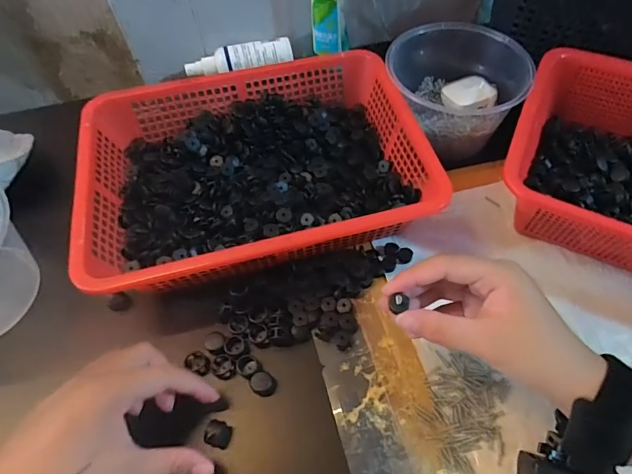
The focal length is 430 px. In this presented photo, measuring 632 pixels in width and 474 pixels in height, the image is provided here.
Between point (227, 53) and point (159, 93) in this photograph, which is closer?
point (159, 93)

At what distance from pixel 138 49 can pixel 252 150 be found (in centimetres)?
21.2

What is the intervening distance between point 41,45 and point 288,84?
0.37 m

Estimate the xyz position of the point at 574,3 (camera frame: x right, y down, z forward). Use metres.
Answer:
(0.258, -0.234, 0.413)

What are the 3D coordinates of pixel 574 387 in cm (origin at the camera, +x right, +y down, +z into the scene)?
(15.6, 9.1, 25.0)

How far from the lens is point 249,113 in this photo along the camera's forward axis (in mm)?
458

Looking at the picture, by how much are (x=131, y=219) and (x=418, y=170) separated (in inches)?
10.28

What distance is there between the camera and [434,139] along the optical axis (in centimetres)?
43.0

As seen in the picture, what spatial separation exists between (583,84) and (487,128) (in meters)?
0.12

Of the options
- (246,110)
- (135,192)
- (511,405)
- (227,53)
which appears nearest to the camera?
(511,405)

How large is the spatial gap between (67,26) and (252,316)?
0.48m

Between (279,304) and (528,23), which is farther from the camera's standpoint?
(528,23)

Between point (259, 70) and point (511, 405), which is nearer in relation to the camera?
point (511, 405)

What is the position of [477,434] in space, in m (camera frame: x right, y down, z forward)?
(0.119, 0.145, 0.309)

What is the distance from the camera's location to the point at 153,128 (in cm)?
46.5

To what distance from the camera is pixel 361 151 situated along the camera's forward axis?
0.45m

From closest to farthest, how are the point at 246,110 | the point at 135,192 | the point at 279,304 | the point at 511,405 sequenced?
the point at 511,405, the point at 279,304, the point at 135,192, the point at 246,110

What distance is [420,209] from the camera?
0.36m

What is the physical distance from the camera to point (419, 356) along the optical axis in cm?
34.5

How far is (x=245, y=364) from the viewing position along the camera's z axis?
35.1 centimetres

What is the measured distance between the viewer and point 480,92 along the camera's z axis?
1.485 ft

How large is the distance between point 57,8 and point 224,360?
50.8 centimetres

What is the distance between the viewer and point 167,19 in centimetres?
51.3
